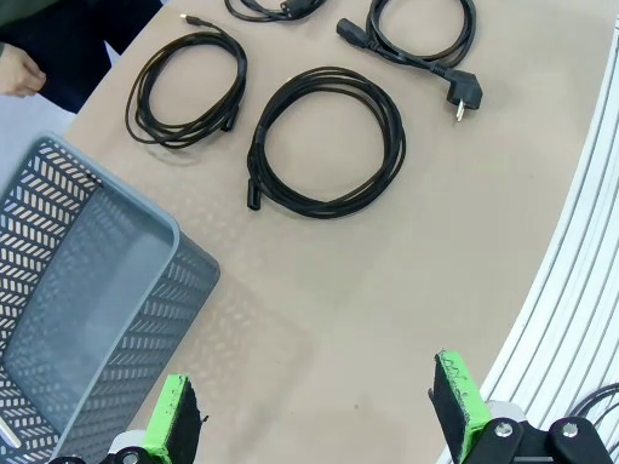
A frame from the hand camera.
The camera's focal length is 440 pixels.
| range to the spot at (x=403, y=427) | 38.1 cm. |
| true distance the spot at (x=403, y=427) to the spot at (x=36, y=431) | 39.7 cm. |
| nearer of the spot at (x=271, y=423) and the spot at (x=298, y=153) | The spot at (x=271, y=423). |
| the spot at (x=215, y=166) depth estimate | 47.8 cm. |
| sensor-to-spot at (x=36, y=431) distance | 38.5 cm. |
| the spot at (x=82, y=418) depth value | 30.8 cm. |
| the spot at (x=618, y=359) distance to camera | 49.8 cm. |
